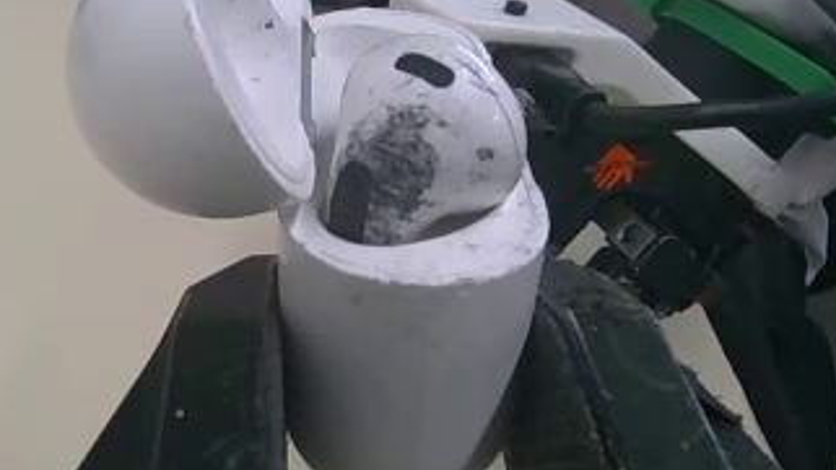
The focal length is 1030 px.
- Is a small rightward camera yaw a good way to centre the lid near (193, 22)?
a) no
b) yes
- a
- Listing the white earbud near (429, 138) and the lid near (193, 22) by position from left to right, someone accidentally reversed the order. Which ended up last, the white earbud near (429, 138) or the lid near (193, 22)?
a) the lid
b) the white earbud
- a
